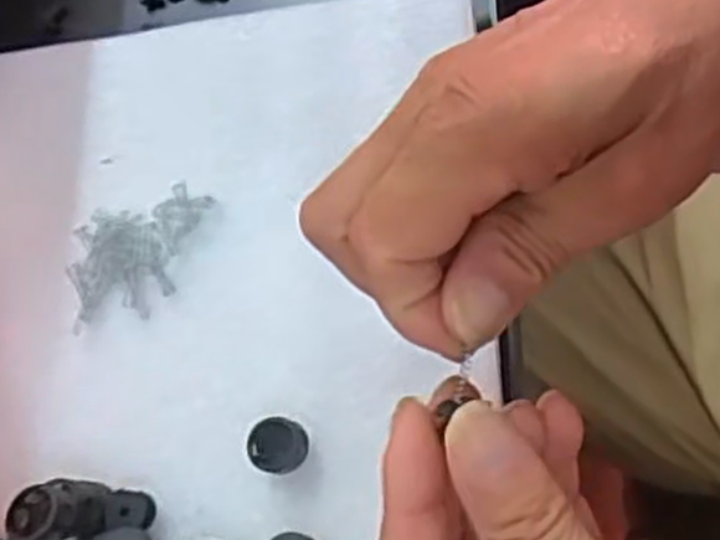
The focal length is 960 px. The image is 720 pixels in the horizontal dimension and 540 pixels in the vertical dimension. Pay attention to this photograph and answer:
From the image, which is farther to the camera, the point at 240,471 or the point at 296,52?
the point at 296,52

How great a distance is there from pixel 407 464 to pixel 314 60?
0.19 meters

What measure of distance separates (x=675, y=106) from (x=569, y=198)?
1.36 inches

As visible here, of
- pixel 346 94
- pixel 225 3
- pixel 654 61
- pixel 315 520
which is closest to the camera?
pixel 654 61

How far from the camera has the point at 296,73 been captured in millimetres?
374

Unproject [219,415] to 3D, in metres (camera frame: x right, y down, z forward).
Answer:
(-0.044, 0.047, 0.339)

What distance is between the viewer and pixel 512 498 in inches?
8.77

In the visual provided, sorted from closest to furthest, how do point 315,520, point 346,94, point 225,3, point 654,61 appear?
point 654,61 < point 315,520 < point 346,94 < point 225,3

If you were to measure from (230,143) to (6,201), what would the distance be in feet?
0.29

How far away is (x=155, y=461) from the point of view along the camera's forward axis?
13.44 inches

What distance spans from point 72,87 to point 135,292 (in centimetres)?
9.5

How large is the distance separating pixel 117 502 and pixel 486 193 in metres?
0.17

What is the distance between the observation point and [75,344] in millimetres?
364

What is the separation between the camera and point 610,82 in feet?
0.70

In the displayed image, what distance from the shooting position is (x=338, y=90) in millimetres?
367

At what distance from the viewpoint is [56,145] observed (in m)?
0.40

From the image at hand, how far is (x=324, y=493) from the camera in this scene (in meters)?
0.32

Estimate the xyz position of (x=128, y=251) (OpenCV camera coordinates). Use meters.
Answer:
(-0.079, -0.008, 0.366)

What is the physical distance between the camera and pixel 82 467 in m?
0.35

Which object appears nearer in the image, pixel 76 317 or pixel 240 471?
pixel 240 471

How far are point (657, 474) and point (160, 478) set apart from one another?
29.8 cm

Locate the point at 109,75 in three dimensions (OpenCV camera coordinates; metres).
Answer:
(-0.095, -0.078, 0.399)
